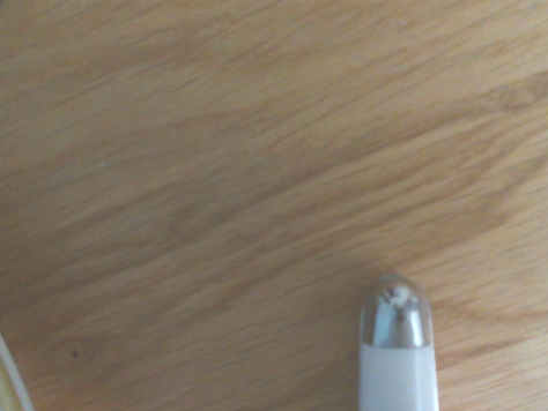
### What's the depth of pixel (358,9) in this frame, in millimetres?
140 mm.

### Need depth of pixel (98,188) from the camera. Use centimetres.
14.0 cm.

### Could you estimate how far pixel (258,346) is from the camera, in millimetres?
143 mm.

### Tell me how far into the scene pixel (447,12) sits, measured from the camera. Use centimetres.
14.0 cm.

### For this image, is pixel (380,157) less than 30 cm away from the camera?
Yes.

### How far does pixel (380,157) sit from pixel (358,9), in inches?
1.2 in.

